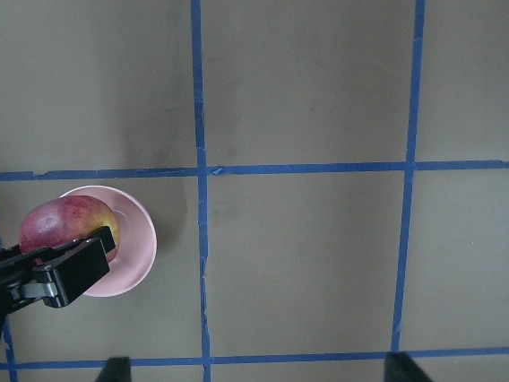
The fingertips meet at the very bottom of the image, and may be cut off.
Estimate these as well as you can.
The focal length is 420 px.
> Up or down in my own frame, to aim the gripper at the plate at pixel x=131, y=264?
You'd move down.
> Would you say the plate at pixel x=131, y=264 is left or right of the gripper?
My answer: left.
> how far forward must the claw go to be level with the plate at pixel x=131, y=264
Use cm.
Around 30.9 centimetres forward.
